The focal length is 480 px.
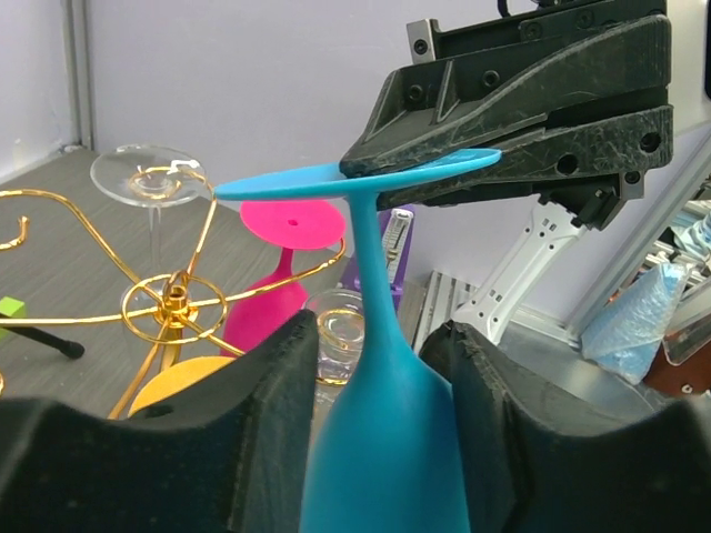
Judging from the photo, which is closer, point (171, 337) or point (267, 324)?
point (171, 337)

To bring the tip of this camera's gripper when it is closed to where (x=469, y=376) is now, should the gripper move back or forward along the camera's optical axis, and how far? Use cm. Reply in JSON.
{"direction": "back", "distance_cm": 4.3}

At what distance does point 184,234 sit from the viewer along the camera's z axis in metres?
0.832

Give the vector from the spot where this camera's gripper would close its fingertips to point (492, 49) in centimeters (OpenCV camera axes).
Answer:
(4.2, -9.9, 2.5)

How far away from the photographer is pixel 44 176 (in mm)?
850

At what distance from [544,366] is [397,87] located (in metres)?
0.753

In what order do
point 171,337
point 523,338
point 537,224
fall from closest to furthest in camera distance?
point 171,337, point 537,224, point 523,338

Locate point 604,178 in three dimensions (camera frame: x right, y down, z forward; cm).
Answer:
(10.1, -3.6, 18.7)

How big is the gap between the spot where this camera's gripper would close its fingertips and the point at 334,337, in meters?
0.127

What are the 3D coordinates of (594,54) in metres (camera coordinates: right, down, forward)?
(0.079, -0.070, 0.152)

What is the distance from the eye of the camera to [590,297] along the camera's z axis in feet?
2.826

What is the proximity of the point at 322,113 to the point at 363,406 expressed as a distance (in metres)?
0.760

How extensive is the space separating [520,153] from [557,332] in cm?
82.8

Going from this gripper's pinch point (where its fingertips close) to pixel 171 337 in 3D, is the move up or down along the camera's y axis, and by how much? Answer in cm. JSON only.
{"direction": "down", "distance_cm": 2.3}

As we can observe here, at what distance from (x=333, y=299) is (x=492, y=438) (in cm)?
21.4

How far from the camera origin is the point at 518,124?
0.502 feet

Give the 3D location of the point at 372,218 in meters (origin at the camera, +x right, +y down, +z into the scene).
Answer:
(0.005, -0.013, 0.129)

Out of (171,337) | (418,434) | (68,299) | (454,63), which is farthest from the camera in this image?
(68,299)

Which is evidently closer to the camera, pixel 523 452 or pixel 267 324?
pixel 523 452

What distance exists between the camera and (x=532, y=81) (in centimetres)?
15.1

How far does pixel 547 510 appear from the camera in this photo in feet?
0.196

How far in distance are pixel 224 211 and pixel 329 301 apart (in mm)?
671

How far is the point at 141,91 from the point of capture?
35.30 inches

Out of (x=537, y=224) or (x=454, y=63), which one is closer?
(x=454, y=63)

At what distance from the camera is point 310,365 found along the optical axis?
13.1 centimetres

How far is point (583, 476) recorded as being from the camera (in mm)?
50
